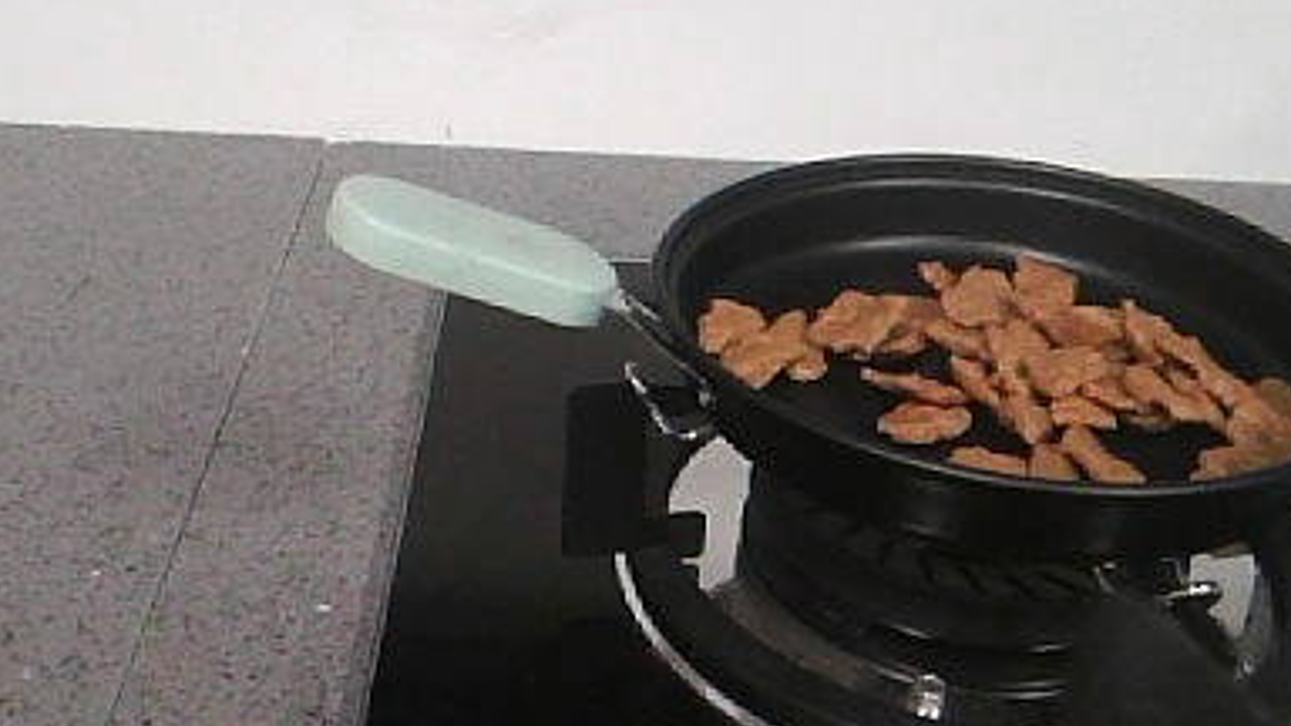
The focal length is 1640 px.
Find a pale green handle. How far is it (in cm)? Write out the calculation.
Location: (421, 233)
Edge pixels: (332, 207), (617, 297)
Apparent size = sqrt((617 - 332)^2 + (297 - 207)^2) = 299 px
Physical size: about 6.5 cm
Depth = focal length * physical size / apparent size = 1640 * 6.5 / 299 = 35.7 cm
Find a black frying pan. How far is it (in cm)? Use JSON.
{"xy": [795, 233], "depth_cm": 45.1}
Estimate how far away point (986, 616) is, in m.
0.379
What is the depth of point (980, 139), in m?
0.662
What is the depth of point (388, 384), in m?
0.522
